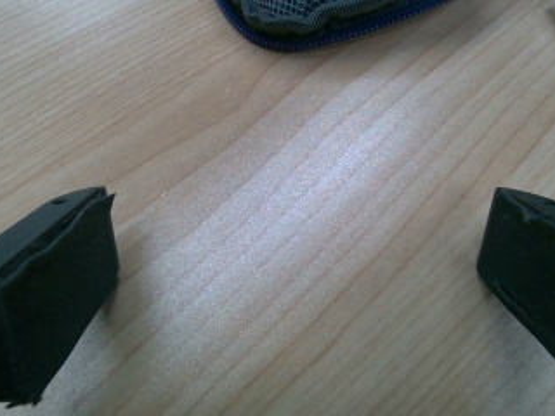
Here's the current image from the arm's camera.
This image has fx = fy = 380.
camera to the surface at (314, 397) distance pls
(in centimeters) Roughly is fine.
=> Estimated at 9 cm.
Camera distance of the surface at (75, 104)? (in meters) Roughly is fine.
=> The surface at (75, 104) sits about 0.12 m away.
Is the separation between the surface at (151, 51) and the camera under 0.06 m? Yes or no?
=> no
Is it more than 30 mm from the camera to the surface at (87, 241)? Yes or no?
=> yes
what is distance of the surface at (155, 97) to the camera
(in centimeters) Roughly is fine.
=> 12 cm, roughly.
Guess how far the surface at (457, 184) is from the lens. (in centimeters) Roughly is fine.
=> Estimated at 11 cm.
